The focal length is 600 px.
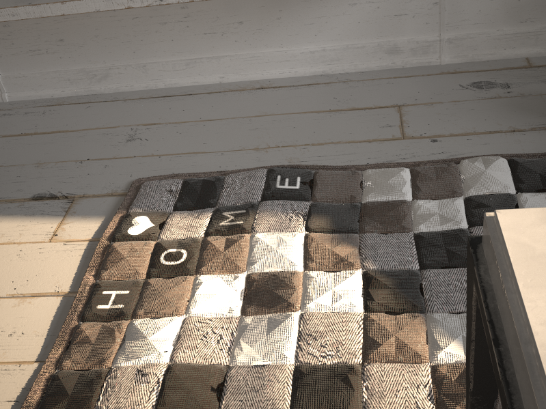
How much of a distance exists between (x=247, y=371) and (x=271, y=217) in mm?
365

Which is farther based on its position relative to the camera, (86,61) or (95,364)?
(86,61)

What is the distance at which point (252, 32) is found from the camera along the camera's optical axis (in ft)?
5.74

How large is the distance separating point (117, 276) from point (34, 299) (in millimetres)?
176

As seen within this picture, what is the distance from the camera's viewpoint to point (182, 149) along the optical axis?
158 cm

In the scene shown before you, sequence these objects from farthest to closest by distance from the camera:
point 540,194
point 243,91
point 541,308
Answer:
1. point 243,91
2. point 540,194
3. point 541,308

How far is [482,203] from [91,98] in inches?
48.9

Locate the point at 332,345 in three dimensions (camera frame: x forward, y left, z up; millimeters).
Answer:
(998, -97, -230)

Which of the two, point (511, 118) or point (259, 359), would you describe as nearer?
point (259, 359)

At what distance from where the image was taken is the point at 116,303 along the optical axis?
115 cm

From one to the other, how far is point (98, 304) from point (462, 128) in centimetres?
92

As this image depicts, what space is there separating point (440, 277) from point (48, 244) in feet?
2.75

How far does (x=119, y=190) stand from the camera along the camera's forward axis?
147 cm

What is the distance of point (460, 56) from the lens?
1712 millimetres

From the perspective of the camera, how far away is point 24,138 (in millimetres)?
1749

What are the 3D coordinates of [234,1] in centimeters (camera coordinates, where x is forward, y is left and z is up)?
(170, 11, 58)

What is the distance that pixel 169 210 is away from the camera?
1.35m

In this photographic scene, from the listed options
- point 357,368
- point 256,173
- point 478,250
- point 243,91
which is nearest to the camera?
point 478,250

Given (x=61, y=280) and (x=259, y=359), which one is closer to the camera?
(x=259, y=359)

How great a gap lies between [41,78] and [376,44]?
1046 millimetres

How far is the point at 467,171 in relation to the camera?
1.30m

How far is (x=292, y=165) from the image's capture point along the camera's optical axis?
142 cm

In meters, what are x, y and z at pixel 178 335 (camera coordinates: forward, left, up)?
(1.07, 0.16, -0.23)
